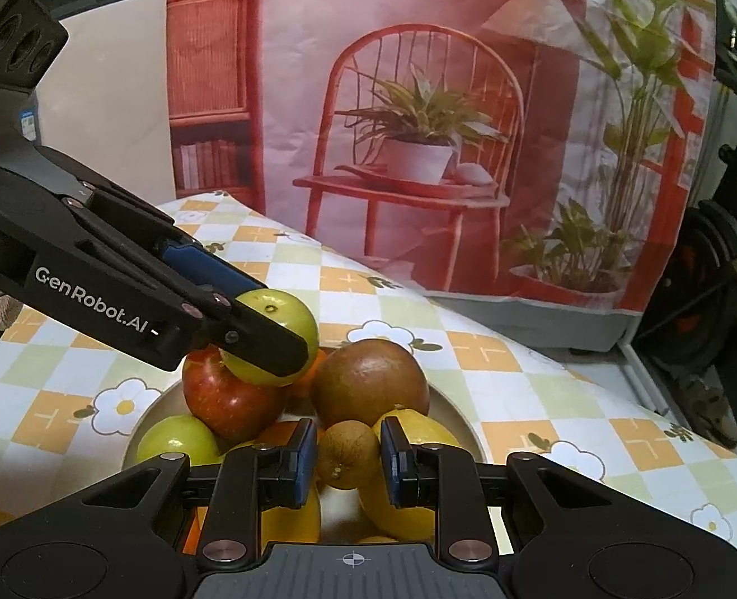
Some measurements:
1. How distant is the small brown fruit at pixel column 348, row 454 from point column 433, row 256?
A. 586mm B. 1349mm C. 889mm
C
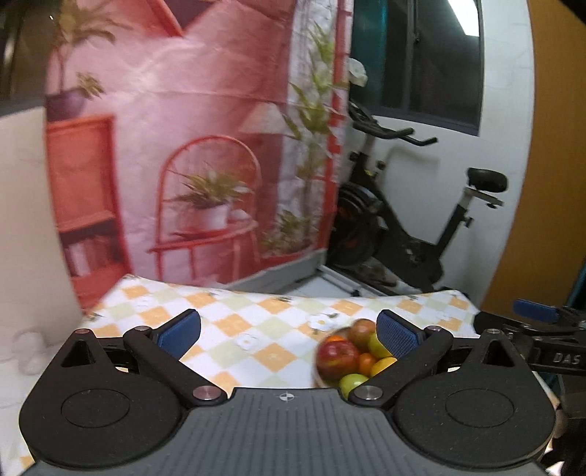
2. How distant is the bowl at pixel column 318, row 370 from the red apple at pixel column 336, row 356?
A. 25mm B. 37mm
B
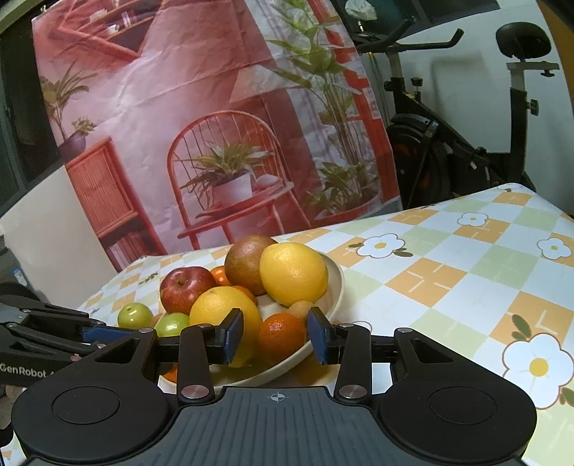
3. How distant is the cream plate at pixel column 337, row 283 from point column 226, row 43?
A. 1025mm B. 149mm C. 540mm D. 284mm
A
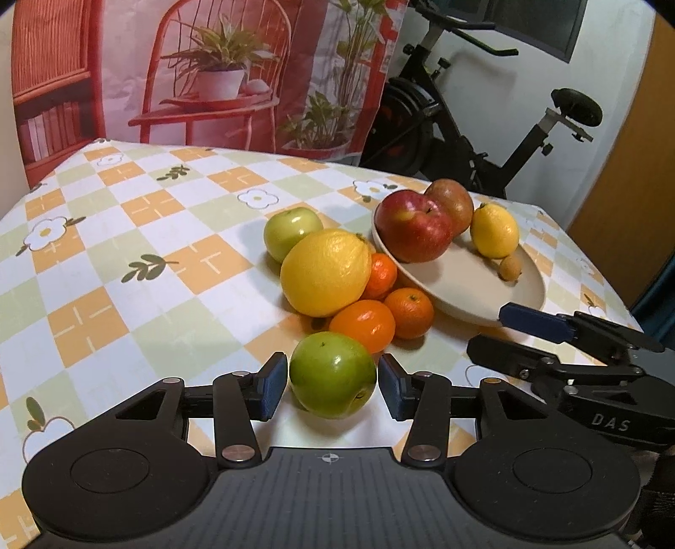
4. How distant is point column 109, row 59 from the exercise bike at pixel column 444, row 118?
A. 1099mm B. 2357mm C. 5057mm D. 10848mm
A
